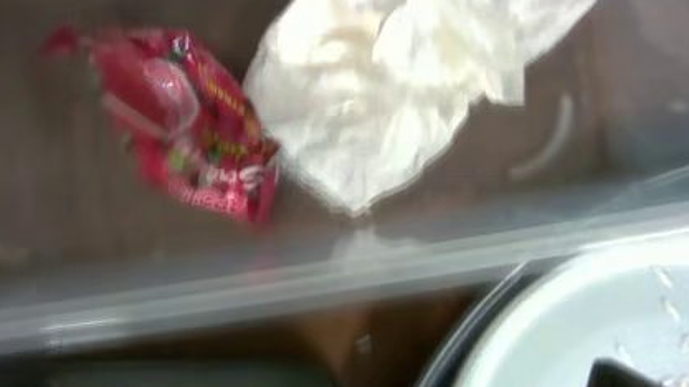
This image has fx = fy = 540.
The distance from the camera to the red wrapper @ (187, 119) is 21 cm.
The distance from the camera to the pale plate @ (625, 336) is 22 cm.
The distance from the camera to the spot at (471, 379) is 22 cm.
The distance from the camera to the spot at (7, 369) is 24 cm.
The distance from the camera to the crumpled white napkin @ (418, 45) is 20 cm.
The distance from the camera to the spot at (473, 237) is 23 cm.
